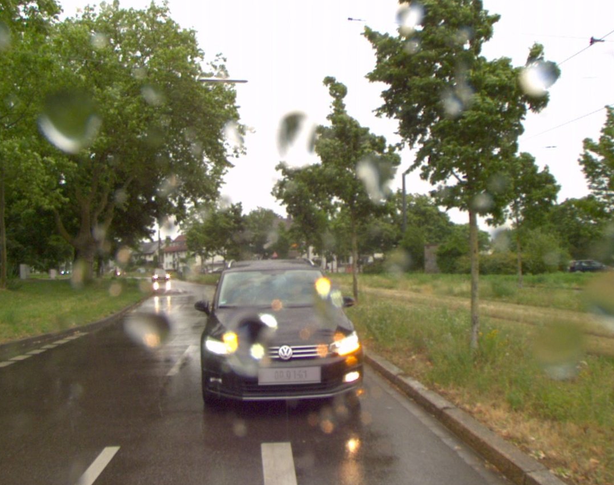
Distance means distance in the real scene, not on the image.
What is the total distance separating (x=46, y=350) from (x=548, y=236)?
40.2m

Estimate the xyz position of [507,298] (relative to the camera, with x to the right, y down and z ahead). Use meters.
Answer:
(7.83, 2.29, 21.30)

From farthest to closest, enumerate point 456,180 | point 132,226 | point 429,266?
1. point 429,266
2. point 132,226
3. point 456,180

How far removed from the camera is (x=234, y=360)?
5.07 metres

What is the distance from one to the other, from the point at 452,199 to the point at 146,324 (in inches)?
427

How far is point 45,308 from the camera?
56.6 ft

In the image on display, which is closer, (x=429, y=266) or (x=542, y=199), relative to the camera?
(x=542, y=199)

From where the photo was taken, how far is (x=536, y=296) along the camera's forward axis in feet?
66.0

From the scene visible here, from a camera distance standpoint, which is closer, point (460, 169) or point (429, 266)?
point (460, 169)

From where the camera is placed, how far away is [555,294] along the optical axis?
18772 millimetres

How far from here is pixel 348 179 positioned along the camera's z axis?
14.0m

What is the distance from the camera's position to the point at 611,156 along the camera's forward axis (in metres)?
18.6

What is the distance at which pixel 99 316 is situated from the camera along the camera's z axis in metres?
16.0

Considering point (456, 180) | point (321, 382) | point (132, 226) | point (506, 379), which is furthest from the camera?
point (132, 226)

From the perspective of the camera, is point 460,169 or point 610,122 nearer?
point 460,169

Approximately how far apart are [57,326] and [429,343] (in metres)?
9.95

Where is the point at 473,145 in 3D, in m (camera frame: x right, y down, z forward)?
(2.24, -1.32, 7.50)

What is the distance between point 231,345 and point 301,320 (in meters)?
0.93

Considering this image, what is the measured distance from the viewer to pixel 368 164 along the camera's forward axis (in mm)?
16026

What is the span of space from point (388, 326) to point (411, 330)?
555 millimetres

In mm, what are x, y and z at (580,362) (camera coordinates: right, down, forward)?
(4233, 1907, 8449)

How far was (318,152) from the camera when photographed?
14.5 meters

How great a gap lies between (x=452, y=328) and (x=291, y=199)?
12.2 meters
